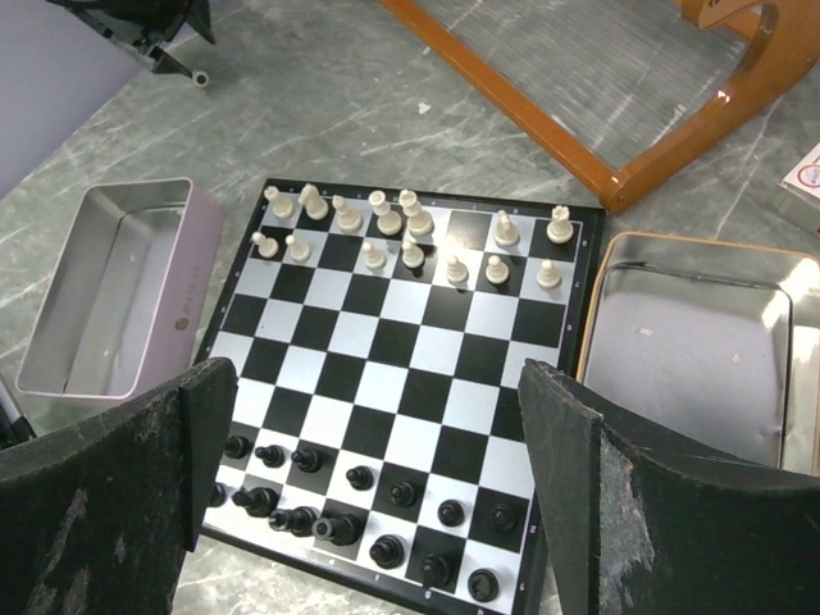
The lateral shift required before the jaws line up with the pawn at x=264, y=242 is 10.1cm left.
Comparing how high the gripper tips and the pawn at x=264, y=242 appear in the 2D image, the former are lower.
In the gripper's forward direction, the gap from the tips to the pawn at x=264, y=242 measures 24.3cm.
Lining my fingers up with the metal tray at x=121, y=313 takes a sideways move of 23.8cm left.
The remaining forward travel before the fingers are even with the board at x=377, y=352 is 14.6cm.
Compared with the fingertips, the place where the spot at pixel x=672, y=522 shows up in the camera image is lower.
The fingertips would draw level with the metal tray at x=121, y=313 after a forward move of 22.6cm.
